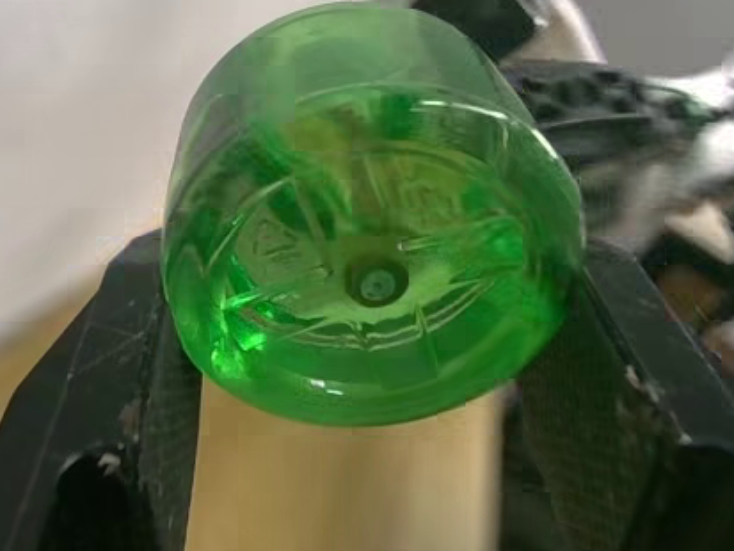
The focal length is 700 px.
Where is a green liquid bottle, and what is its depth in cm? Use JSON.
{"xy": [375, 223], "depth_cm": 7.0}
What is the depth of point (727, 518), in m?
0.058
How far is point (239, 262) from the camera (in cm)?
7.1
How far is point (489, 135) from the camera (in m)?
0.066
